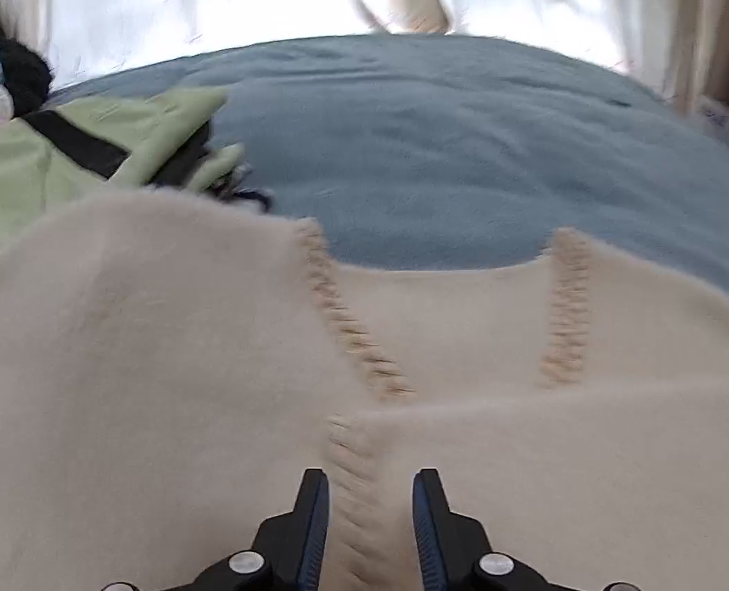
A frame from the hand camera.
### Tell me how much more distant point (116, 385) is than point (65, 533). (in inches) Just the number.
1.3

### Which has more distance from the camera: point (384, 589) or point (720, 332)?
point (720, 332)

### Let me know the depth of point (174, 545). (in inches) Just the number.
4.5

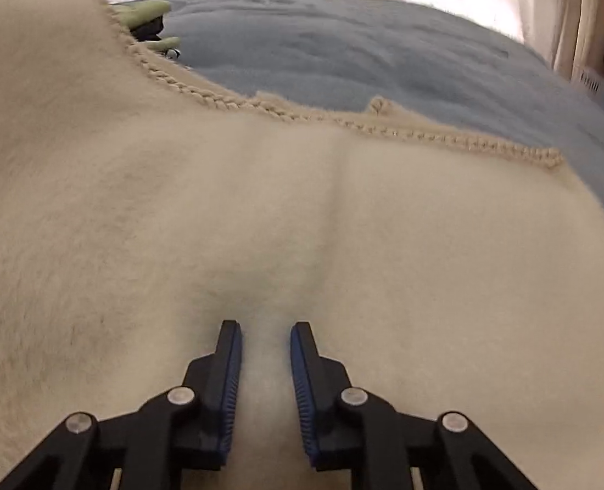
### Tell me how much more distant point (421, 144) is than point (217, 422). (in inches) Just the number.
5.9

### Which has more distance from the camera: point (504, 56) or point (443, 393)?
point (504, 56)

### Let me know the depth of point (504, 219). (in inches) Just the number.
6.7

